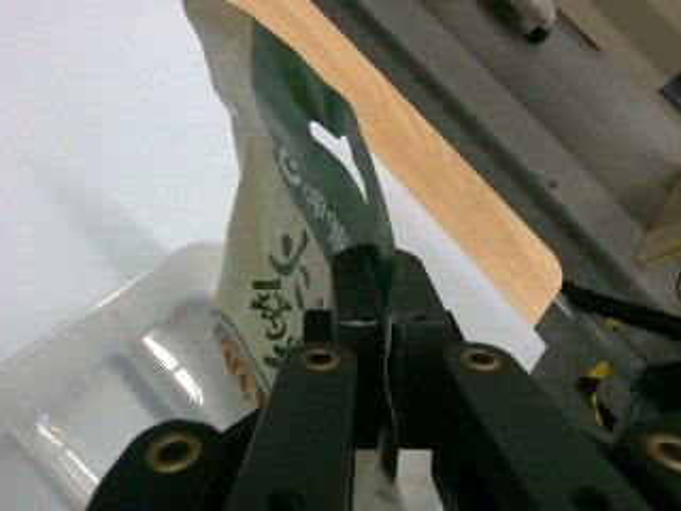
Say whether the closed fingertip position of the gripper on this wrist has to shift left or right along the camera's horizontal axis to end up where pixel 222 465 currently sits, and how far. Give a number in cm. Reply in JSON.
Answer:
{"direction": "left", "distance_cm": 2.0}

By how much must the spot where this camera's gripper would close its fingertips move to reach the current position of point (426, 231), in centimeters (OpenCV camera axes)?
(5.4, -2.4, 21.5)

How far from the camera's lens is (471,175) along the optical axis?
1.297ft

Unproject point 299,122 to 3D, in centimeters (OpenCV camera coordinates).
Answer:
(-1.0, -3.1, 10.8)

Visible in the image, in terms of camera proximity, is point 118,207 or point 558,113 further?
point 558,113

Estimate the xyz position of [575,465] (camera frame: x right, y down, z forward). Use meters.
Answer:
(0.026, 0.023, 0.050)

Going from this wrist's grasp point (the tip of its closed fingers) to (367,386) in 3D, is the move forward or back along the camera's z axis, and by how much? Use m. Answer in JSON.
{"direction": "back", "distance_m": 0.032}

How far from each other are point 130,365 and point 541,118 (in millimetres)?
1514

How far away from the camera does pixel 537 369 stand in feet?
3.642

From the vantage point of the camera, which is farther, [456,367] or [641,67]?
[641,67]

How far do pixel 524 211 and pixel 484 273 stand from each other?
1035 millimetres

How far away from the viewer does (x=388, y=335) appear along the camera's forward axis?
81 millimetres

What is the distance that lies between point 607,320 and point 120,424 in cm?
128.9

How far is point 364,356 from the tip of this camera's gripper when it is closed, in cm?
3.4

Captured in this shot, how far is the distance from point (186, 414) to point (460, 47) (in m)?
1.504

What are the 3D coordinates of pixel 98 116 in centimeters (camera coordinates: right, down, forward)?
(-14.6, -8.4, 27.4)

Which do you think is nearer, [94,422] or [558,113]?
[94,422]

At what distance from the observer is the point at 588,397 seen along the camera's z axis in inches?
43.84

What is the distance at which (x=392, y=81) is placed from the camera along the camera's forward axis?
51.44 inches

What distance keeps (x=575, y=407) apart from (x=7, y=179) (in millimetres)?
1203

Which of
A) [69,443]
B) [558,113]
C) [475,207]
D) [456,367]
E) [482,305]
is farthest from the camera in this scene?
[558,113]

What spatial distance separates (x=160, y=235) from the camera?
25.9 cm

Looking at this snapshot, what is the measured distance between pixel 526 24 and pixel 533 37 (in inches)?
3.10

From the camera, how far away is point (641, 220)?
4.687 ft

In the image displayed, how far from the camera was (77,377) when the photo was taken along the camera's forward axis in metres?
0.217

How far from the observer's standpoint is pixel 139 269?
0.247 metres

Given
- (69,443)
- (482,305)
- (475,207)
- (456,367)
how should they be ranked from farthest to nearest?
(475,207) > (482,305) > (69,443) > (456,367)
